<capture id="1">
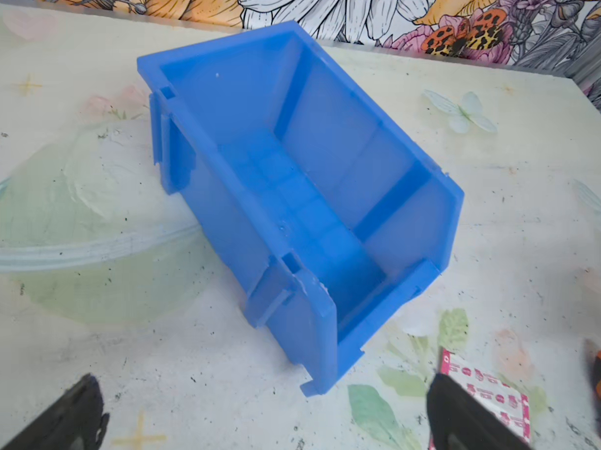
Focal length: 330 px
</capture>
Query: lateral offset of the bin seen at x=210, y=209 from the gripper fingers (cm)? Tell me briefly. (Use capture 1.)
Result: I'd say 4.2cm to the left.
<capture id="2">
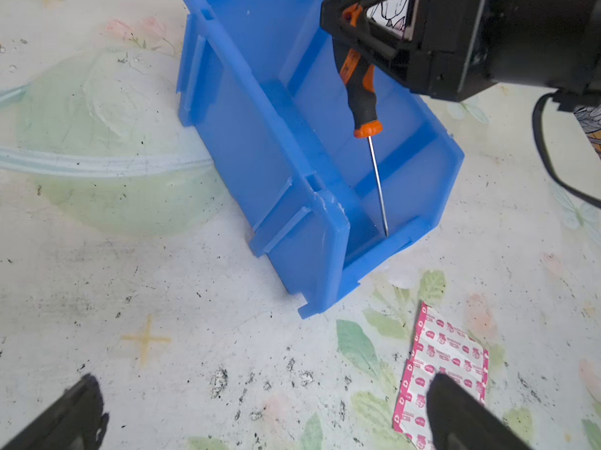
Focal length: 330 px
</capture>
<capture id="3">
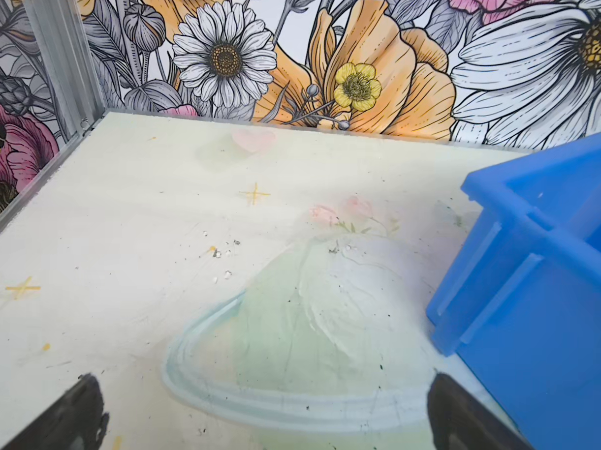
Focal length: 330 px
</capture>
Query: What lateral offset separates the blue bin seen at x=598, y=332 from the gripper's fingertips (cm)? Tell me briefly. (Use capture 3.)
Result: Just about 13.8cm to the right.
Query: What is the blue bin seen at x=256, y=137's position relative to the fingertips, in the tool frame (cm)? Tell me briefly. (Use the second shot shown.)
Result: You'd move 0.5cm to the left, 2.4cm up and 16.9cm forward.
